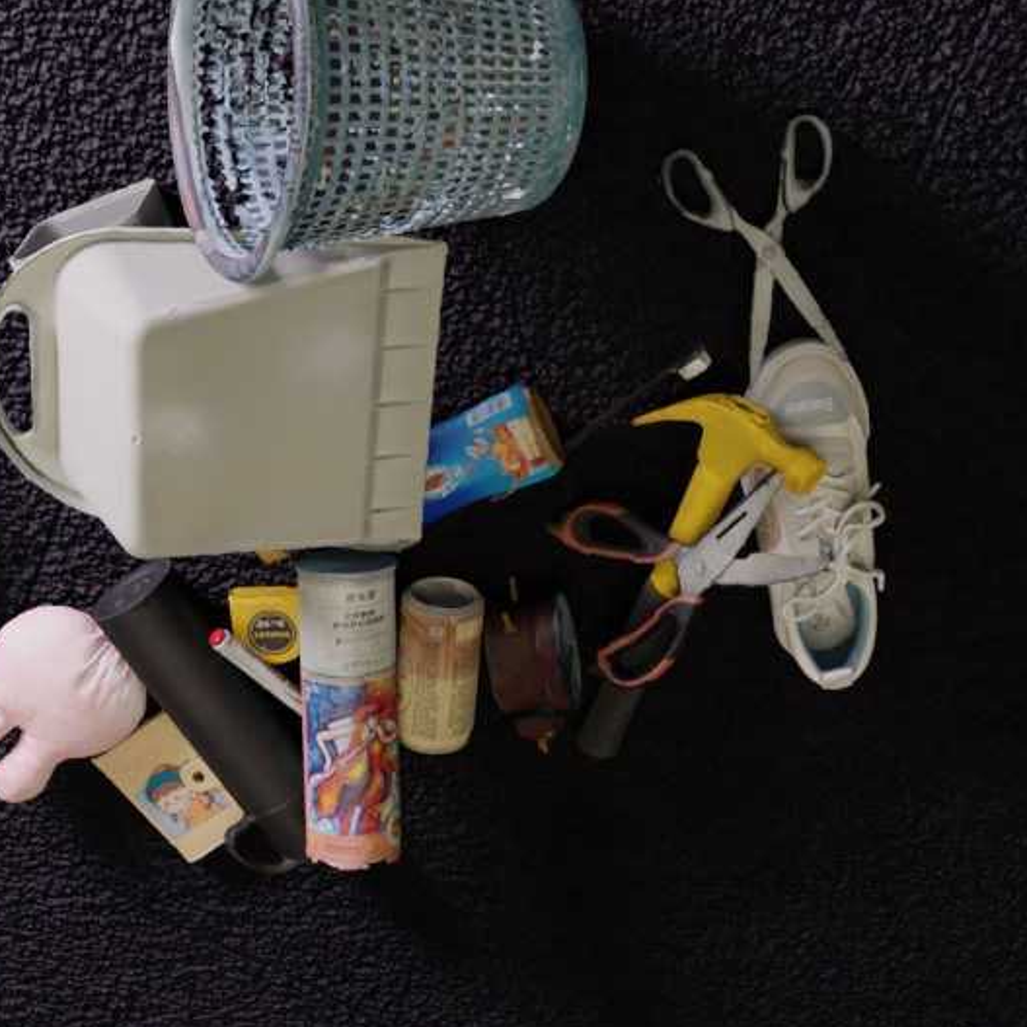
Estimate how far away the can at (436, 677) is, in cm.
127.1
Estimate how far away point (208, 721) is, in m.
1.254
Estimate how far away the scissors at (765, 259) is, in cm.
113.9
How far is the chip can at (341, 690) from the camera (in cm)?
125.5
